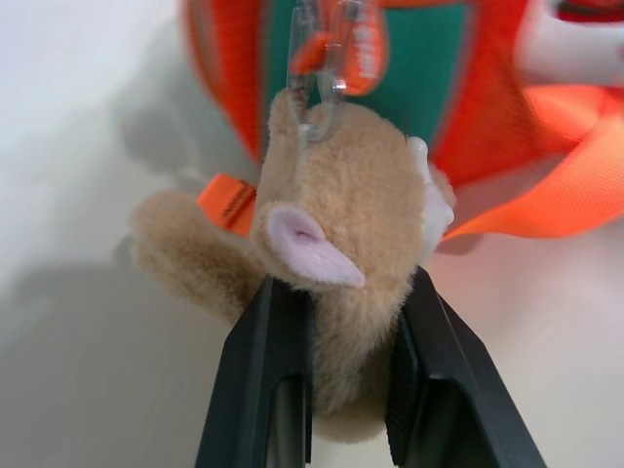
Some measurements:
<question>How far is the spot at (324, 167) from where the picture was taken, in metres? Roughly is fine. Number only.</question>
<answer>0.07</answer>
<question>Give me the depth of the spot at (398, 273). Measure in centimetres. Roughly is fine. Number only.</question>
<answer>7</answer>
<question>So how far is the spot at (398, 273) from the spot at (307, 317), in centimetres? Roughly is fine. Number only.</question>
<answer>2</answer>
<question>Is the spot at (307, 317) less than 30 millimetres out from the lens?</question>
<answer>no</answer>
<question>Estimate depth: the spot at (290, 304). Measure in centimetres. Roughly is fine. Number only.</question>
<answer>7</answer>
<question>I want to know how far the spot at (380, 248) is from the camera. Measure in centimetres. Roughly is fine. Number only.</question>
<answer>7</answer>
